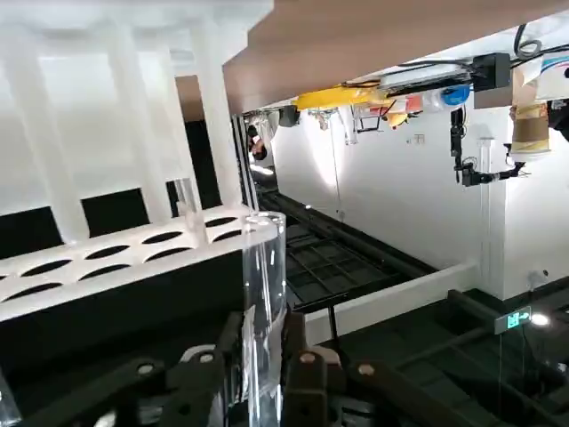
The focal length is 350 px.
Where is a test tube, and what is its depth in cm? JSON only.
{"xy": [263, 258], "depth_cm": 13.3}
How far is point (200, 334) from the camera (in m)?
1.41
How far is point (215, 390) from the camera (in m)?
0.10
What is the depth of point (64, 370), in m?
1.27
